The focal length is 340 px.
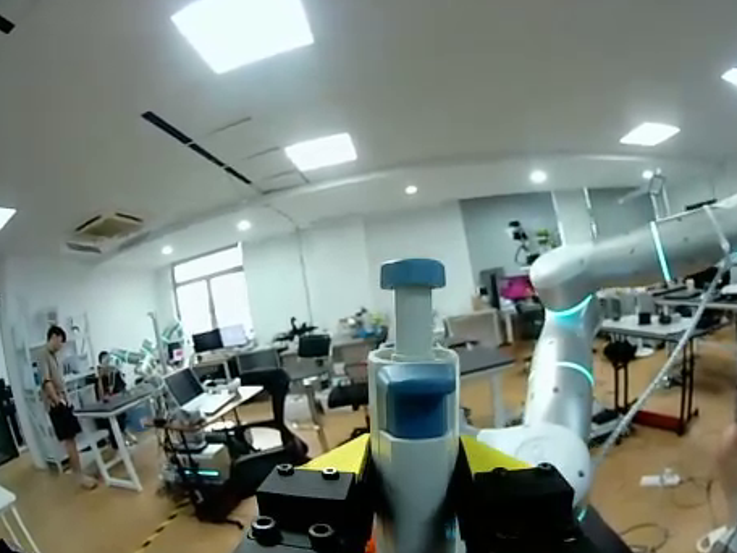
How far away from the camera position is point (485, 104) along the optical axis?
2523 mm

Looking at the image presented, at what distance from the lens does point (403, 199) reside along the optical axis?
4.966 meters

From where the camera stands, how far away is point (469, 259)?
5.248m

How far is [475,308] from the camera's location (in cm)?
516.1

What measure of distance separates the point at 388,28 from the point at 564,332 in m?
1.843

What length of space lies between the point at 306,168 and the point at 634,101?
3298 millimetres

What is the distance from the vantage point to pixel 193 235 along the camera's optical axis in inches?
173.12

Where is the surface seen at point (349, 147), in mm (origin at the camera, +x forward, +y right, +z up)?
(3087, -197, 1214)

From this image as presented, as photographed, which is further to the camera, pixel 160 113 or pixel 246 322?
pixel 246 322

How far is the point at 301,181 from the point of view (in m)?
3.845

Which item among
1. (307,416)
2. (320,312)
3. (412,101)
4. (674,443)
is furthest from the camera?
(320,312)

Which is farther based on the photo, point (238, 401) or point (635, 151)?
point (635, 151)

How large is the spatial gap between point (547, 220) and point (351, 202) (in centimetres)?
329.2

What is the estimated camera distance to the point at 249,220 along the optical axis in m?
4.492

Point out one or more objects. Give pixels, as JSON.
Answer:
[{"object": "blue plunger knob", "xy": [412, 275]}]

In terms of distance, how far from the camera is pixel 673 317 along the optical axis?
1.672 meters

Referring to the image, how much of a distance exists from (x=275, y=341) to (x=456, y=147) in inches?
130.23

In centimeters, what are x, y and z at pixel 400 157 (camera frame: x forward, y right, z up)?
(359.2, 31.7, 130.4)
